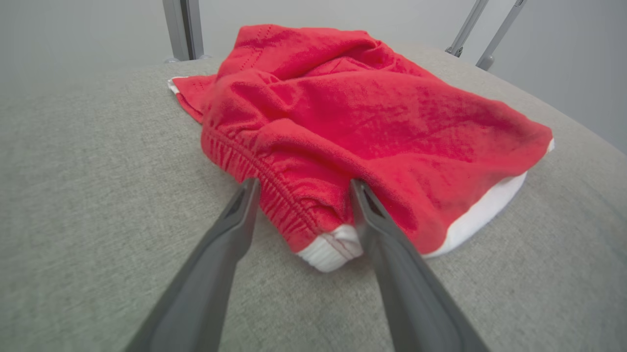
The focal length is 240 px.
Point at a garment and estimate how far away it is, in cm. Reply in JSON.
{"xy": [323, 113], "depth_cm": 13.0}
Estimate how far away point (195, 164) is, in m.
0.15
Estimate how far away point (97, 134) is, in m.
0.15
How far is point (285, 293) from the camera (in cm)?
10.8
